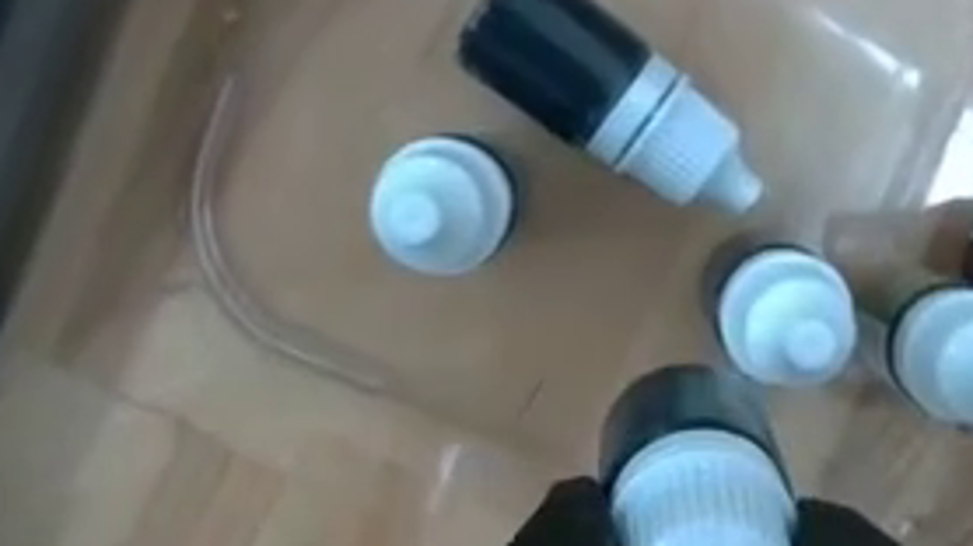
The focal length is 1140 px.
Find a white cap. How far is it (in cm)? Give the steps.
Pixel: (439, 208)
Endpoints: (369, 206), (512, 206)
Size in the image = 512 - 369 = 143 px
Real size: about 1.9 cm
Depth = focal length * real size / size in the image = 1140 * 1.9 / 143 = 15.1 cm
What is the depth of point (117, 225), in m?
0.185
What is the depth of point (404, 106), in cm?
18.1
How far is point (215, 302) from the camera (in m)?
0.187
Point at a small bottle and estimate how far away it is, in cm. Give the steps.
Pixel: (554, 54)
Endpoints: (481, 0), (758, 202)
Size in the image = sqrt((758 - 481)^2 + (202 - 0)^2) = 343 px
Real size: about 5.0 cm
Depth = focal length * real size / size in the image = 1140 * 5.0 / 343 = 16.6 cm
